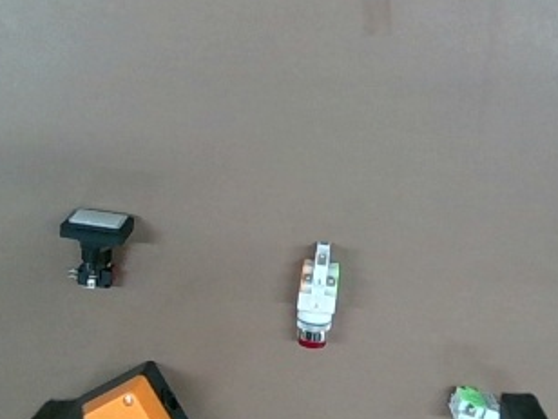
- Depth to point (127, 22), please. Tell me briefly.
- Its depth is about 57.0 cm.
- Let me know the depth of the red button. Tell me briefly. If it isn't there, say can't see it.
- 56.7 cm from the camera.
